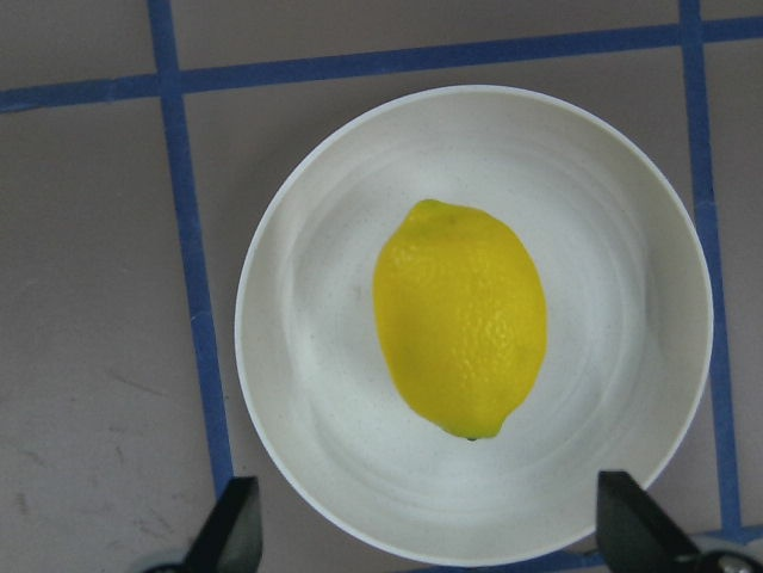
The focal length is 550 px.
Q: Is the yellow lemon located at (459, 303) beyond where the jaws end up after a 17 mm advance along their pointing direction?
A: Yes.
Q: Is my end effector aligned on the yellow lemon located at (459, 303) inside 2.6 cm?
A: No.
